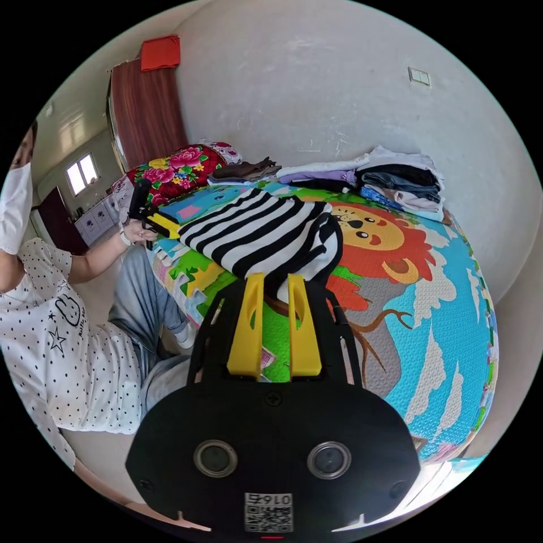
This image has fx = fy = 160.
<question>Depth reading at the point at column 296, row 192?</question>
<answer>623 mm.</answer>
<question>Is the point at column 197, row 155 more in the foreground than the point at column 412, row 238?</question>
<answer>No.</answer>
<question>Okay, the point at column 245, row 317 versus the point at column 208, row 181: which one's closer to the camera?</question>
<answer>The point at column 245, row 317.</answer>
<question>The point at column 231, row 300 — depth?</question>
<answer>91 mm.</answer>
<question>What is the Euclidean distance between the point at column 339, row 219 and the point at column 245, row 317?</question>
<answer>425 mm.</answer>
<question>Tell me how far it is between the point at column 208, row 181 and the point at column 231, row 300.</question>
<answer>1133 mm.</answer>
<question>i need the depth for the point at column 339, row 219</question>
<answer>410 mm.</answer>
